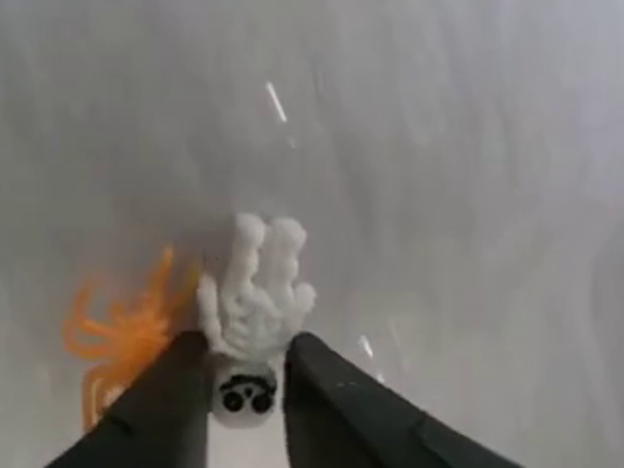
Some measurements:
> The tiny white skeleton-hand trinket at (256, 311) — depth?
About 0.100 m from the camera.
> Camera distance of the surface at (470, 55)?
Roughly 0.109 m from the viewpoint.
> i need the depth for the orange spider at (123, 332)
0.103 m, roughly.
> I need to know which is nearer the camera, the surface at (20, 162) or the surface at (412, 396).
That would be the surface at (20, 162).
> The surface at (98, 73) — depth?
The surface at (98, 73) sits about 0.092 m away.
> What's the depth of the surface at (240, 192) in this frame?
About 0.103 m from the camera.
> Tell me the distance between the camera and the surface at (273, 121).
I'd say 0.102 m.
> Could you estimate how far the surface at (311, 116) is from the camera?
The surface at (311, 116) sits about 0.104 m away.
